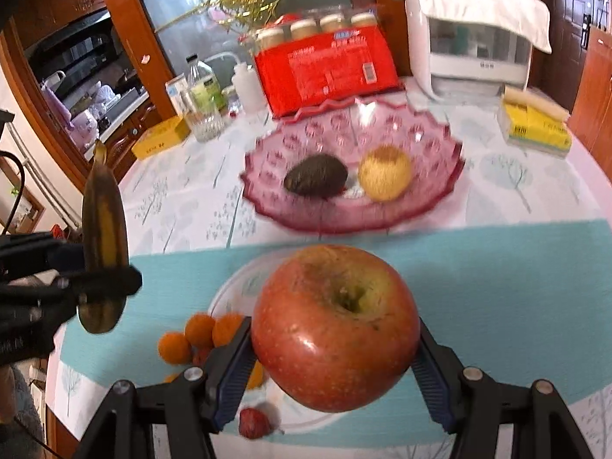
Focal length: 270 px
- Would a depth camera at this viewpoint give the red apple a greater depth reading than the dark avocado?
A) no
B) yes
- A
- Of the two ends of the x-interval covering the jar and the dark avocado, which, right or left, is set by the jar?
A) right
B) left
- B
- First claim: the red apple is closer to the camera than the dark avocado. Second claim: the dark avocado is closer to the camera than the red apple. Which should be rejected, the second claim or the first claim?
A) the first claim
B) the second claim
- B
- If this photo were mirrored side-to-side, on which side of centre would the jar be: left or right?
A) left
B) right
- B
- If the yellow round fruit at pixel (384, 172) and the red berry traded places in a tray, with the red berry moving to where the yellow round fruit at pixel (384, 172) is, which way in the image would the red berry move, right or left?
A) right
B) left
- A
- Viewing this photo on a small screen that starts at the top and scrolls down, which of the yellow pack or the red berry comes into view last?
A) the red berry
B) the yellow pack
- A
